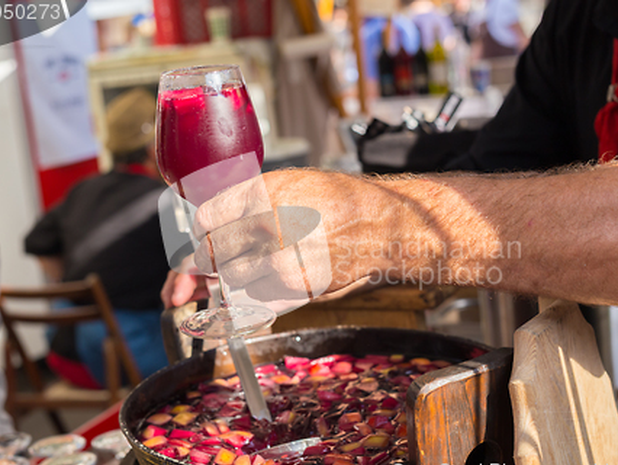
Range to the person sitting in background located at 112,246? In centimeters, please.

284 centimetres

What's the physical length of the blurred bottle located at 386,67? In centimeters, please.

30 centimetres

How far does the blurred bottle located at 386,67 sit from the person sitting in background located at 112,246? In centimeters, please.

182 centimetres

